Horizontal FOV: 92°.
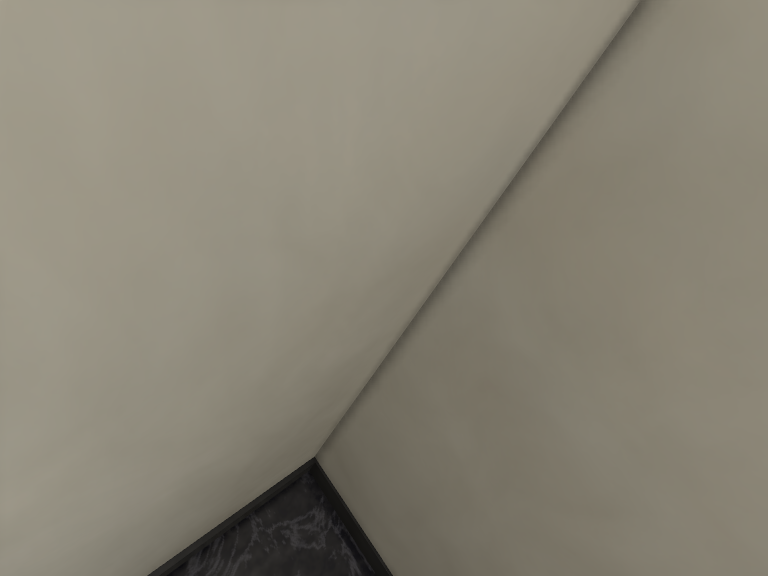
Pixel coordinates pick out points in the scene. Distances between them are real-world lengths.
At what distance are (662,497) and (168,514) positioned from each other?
0.941 m

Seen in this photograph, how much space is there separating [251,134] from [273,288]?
7.66 inches

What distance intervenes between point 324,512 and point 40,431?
131.1 centimetres

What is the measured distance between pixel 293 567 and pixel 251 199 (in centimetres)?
142.5

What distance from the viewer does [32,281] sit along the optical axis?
23.5 cm

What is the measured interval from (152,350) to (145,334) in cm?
3.0

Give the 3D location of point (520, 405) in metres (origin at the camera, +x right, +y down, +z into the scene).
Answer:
(0.287, 0.247, 0.779)

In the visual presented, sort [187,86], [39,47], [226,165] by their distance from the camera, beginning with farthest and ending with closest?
[226,165], [187,86], [39,47]

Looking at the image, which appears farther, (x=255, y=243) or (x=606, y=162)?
(x=606, y=162)

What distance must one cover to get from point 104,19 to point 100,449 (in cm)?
44.7

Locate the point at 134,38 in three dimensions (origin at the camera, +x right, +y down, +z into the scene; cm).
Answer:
(-12.2, -12.2, 18.2)

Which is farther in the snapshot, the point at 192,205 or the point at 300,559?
the point at 300,559

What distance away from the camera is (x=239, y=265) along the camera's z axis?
35.3 cm

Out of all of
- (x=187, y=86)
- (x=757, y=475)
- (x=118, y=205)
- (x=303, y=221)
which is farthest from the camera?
(x=757, y=475)

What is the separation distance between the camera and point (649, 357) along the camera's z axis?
1.956 feet

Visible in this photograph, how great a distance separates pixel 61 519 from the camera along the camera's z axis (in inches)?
19.09

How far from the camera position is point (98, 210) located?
0.230 meters

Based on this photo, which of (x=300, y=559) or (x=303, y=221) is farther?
(x=300, y=559)

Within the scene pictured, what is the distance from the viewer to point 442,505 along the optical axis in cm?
102.5

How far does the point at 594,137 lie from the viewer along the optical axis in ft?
1.874

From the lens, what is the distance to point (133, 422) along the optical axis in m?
0.430

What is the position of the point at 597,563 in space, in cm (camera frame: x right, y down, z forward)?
(43.2, 55.8, 75.1)

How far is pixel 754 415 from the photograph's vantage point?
52.7 centimetres
